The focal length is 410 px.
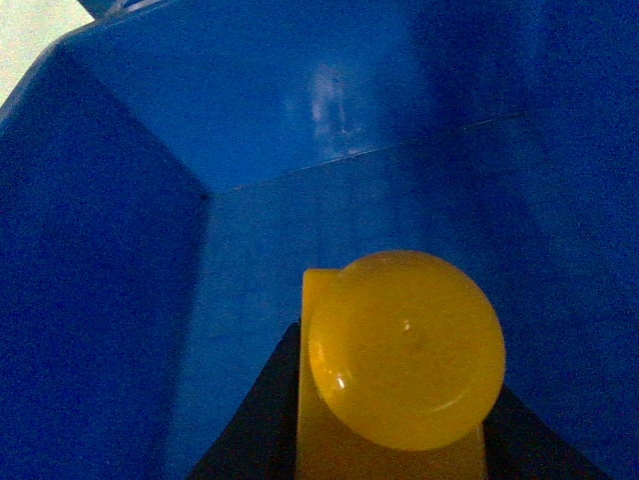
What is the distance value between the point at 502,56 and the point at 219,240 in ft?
0.869

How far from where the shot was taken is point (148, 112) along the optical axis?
31.3cm

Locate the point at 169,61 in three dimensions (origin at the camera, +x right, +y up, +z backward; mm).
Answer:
(-110, 131, -281)

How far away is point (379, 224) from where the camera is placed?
30.5 cm

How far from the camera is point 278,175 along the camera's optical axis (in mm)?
365

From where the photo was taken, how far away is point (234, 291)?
322mm

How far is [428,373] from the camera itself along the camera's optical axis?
0.061m

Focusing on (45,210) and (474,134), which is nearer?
(45,210)

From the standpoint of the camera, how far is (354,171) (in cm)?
33.7

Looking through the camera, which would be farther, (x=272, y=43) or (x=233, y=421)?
(x=272, y=43)

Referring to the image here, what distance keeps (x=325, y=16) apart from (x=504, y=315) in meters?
0.219

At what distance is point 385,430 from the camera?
6.1 cm

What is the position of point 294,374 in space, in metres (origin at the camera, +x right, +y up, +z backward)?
(-0.006, -0.023, -0.073)

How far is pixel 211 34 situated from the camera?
26.4cm

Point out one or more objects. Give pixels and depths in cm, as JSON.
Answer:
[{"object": "yellow block", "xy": [399, 360], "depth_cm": 6.2}]

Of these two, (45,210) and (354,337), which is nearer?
(354,337)

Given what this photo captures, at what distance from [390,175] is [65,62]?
24.3 cm

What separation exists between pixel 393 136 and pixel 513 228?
0.401 ft
